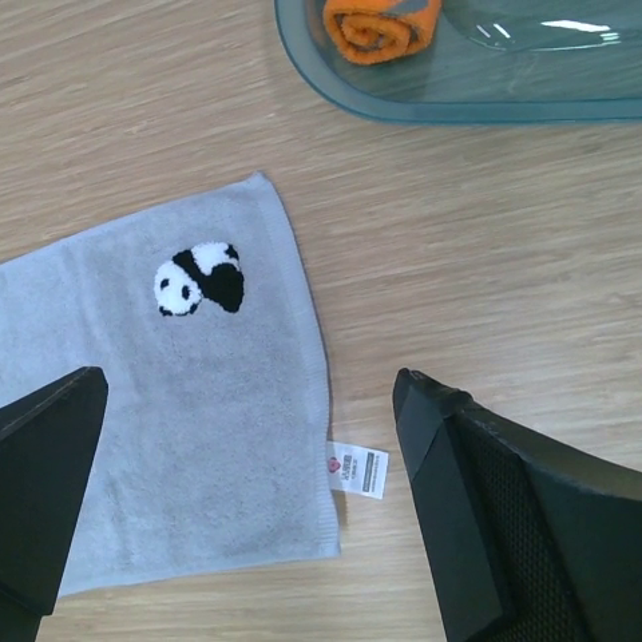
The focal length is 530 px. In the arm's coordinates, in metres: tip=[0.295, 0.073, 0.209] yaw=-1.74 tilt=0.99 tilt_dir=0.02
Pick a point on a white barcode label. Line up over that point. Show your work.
White barcode label: at (356, 467)
Spot straight below the gripper: (335, 375)
Gap right in the image ≈ 0.013 m
Gap up in the image ≈ -0.059 m
Image right, in the arm's axes = (cos(yaw), sin(yaw)) = (cos(-1.74), sin(-1.74)) = (-0.168, -0.986)
Image up, in the arm's axes = (-sin(yaw), cos(yaw)) = (0.986, -0.168)
Move = gap right × image right + gap up × image up = 0.013 × (-0.168, -0.986) + (-0.059) × (0.986, -0.168) = (-0.060, -0.003) m
Goal = tip + move = (0.295, 0.073) + (-0.060, -0.003) = (0.235, 0.070) m
Distance to move = √((-0.060)² + (-0.003)²) = 0.060 m
Lined up already (within 0.02 m)? 0.060 ≥ 0.02, so no
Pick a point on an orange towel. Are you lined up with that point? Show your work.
Orange towel: at (371, 32)
Spot straight below the gripper: (335, 375)
Gap right in the image ≈ 0.028 m
Gap up in the image ≈ 0.202 m
Image right, in the arm's axes = (cos(yaw), sin(yaw)) = (cos(-1.74), sin(-1.74)) = (-0.168, -0.986)
Image up, in the arm's axes = (-sin(yaw), cos(yaw)) = (0.986, -0.168)
Move = gap right × image right + gap up × image up = 0.028 × (-0.168, -0.986) + 0.202 × (0.986, -0.168) = (0.194, -0.062) m
Goal = tip + move = (0.295, 0.073) + (0.194, -0.062) = (0.489, 0.011) m
Distance to move = √(0.194² + (-0.062)²) = 0.204 m
Lined up (within 0.02 m)? 0.204 ≥ 0.02, so no
